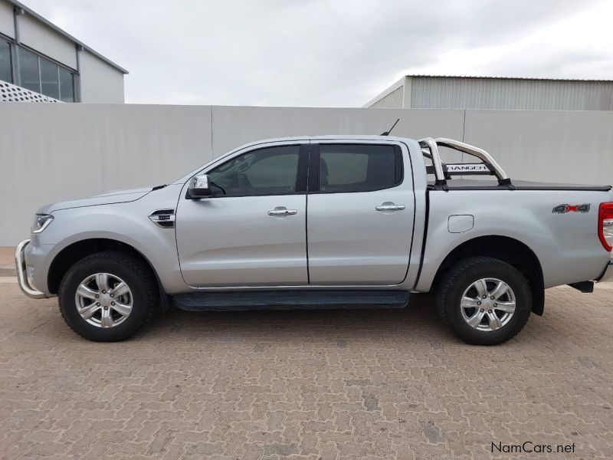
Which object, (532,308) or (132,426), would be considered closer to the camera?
(132,426)

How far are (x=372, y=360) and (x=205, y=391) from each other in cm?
140

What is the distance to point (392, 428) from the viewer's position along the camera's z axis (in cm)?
271

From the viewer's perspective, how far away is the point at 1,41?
15.0m

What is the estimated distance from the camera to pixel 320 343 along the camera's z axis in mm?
4031

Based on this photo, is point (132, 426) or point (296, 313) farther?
point (296, 313)

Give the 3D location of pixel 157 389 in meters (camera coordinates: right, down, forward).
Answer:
(-1.10, 1.18, 3.20)

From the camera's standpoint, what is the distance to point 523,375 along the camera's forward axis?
11.2 ft

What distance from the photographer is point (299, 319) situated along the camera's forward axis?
15.4 ft

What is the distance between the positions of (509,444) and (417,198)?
1999 millimetres

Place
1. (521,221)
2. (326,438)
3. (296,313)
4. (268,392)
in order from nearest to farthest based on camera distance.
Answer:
(326,438)
(268,392)
(521,221)
(296,313)

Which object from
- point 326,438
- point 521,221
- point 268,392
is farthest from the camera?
point 521,221

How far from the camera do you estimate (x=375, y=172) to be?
4.00 metres

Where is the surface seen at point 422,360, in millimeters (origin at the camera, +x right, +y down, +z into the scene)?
(984, 1108, 3678)

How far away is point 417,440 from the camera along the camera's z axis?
8.54 feet

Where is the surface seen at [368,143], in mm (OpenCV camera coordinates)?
(591, -816, 4105)

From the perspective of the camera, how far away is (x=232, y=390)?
3182 millimetres

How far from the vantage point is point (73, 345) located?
4008 mm

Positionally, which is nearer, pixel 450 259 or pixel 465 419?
pixel 465 419

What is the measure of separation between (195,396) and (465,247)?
8.63 feet

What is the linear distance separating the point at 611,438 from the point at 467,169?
8.47 ft

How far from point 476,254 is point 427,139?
48.6 inches

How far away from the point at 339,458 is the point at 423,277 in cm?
191
